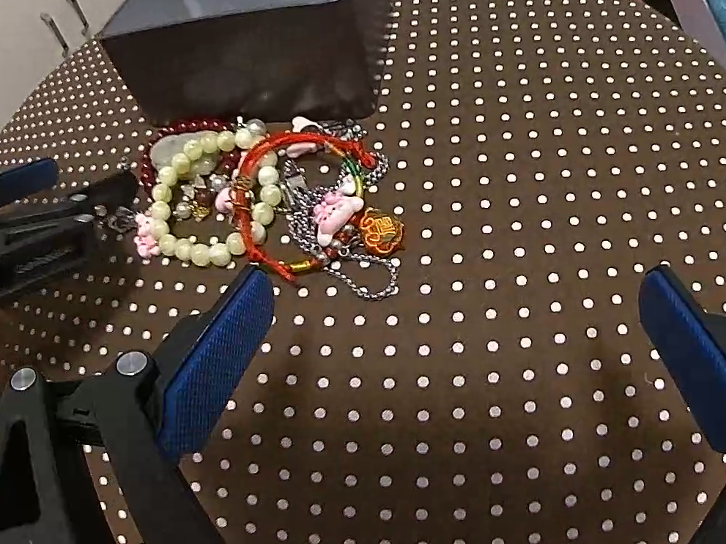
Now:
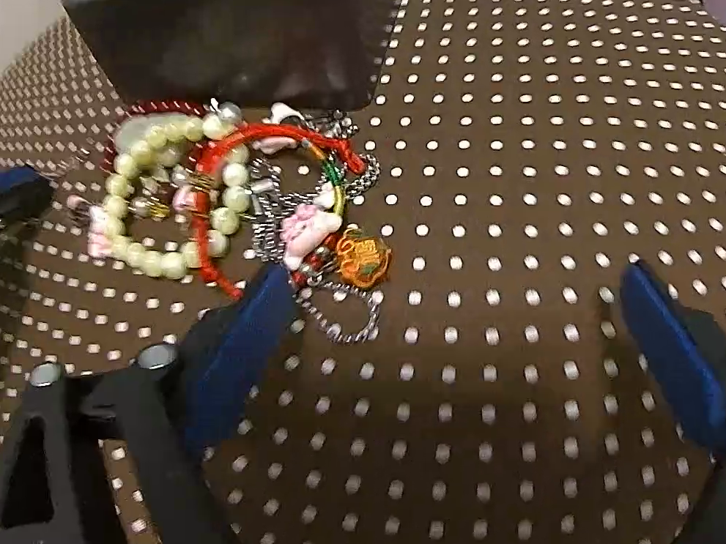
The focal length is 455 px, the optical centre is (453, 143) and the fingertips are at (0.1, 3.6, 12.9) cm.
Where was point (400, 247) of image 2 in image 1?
[411, 222]
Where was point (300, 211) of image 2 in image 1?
[328, 198]
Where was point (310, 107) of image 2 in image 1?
[325, 118]
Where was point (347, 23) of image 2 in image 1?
[355, 47]
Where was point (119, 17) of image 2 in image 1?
[142, 51]
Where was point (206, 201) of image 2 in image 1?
[246, 198]
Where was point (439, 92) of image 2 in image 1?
[431, 99]
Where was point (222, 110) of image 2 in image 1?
[248, 125]
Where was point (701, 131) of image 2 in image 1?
[678, 132]
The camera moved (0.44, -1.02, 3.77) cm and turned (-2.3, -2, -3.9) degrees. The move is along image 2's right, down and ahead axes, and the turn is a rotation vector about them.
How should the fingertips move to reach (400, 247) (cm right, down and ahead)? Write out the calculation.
Match in image 1: (411, 222)
Lens distortion: small
With the camera's turn undone = (411, 222) rotated by (2.3, 2, 3.9) degrees = (423, 201)
Shift in y = 201 - 247 = -46 px
Pixels from centre = 201 - 143 = 58 px
Depth = (focal length * move down - pixels from centre * move ahead) / shift = (455 * (-1.02) - 58 * 3.77) / (-46) = (-464.1 - 218.66) / (-46) = -682.76 / (-46) = 14.8 cm
Right of the camera = (x - centre x) * depth / focal length = (400 - 453) * 14.8 / 455 = -1.7 cm
Down from the camera = (y - centre y) * depth / focal length = (247 - 143) * 14.8 / 455 = 3.4 cm
From the fingertips = (right, down, depth) - fingertips = (-1.7, 3.4, 14.8) - (0.1, 3.6, 12.9) = (-1.8, -0.2, 1.9) cm
Is that point where the fingertips would close? no
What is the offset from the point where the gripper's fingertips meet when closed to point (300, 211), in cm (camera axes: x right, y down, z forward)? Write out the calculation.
Match in image 1: (328, 198)
Lens distortion: small
With the camera's turn undone = (328, 198) rotated by (2.3, 2, 3.9) degrees = (343, 171)
Shift in x = 343 - 300 = 43 px
Pixels from centre = 343 - 453 = -110 px
Depth = (focal length * move right - pixels from centre * move ahead) / shift = (455 * 0.44 - (-110) * 3.77) / 43 = (200.2 - (-414.7)) / 43 = 614.9 / 43 = 14.3 cm
Right of the camera: about -5.1 cm
Down from the camera: about 2.3 cm
From the fingertips = (right, down, depth) - fingertips = (-5.1, 2.3, 14.3) - (0.1, 3.6, 12.9) = (-5.2, -1.3, 1.4) cm
Is that point where the fingertips would close? no
